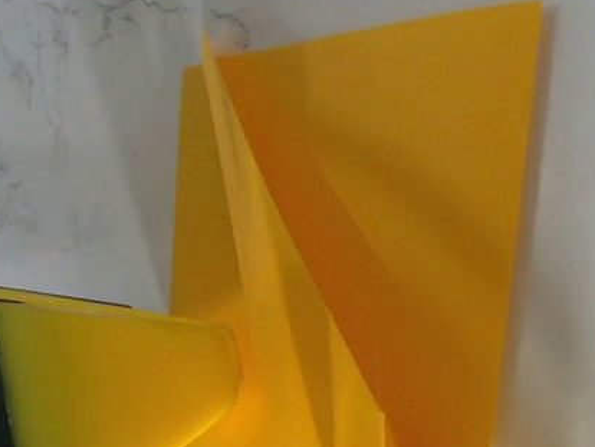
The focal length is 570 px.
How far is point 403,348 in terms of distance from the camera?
0.317 ft

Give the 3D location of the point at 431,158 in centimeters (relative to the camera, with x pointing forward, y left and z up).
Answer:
(9.5, -2.3, 1.1)

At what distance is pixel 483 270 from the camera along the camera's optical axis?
8.7 cm

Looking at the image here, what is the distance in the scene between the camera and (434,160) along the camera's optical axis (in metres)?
0.094

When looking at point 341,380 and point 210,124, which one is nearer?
point 341,380

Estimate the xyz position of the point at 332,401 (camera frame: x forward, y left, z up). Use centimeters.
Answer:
(10.6, -0.7, -3.4)

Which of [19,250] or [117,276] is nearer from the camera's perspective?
[117,276]

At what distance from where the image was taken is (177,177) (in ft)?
0.501

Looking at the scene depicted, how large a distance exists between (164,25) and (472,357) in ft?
0.396

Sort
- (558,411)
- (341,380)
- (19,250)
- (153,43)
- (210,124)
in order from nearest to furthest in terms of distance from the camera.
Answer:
(558,411), (341,380), (210,124), (153,43), (19,250)

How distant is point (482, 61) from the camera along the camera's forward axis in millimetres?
89

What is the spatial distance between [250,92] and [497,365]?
0.262 ft

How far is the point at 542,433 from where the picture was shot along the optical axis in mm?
79

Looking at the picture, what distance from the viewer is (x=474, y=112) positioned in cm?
8.9

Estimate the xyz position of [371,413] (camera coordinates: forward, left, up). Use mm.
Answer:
(98, -13, -34)

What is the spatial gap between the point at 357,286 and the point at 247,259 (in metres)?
0.031

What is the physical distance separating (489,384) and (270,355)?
0.049m

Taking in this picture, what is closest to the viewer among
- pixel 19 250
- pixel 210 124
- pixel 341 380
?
pixel 341 380

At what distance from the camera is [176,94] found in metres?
0.155

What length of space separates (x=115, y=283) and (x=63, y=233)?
4.0 centimetres

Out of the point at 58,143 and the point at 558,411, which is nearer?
the point at 558,411

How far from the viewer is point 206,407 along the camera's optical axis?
0.322 feet

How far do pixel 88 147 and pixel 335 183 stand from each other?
0.368 ft
